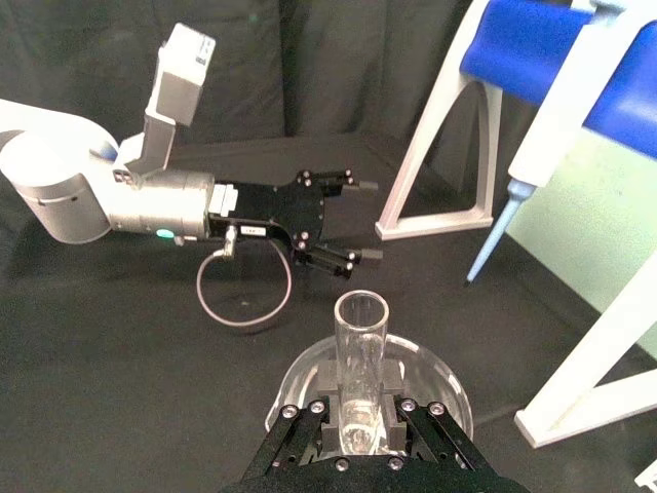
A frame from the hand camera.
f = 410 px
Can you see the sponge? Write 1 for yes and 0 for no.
0
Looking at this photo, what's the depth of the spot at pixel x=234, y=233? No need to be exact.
336 millimeters.
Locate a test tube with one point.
x=358, y=371
